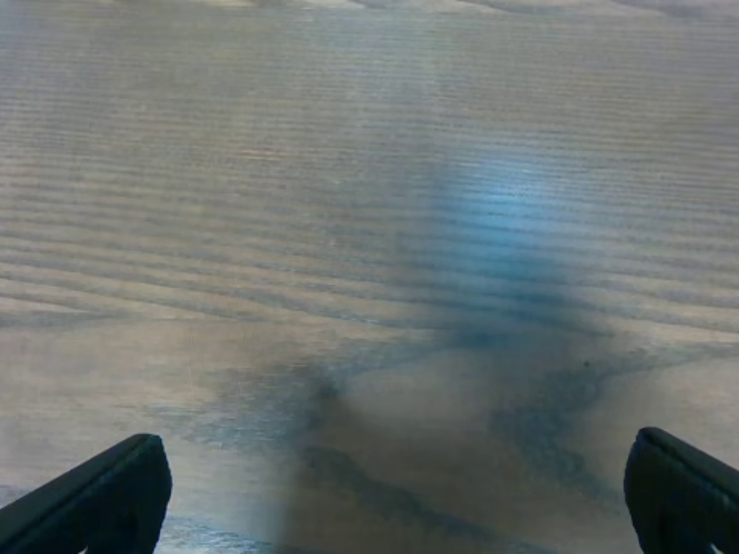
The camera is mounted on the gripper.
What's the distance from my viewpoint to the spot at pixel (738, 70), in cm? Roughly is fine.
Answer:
Maybe 24 cm.
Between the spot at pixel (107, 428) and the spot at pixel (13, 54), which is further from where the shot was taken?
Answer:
The spot at pixel (13, 54) is deeper.
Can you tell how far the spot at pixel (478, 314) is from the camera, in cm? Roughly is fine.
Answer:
It's roughly 19 cm from the lens.
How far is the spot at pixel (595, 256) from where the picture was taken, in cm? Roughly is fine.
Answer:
Roughly 20 cm.
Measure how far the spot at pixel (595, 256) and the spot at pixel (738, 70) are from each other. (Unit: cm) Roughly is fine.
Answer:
roughly 14 cm
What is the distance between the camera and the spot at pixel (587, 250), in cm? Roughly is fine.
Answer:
I'd estimate 20 cm.
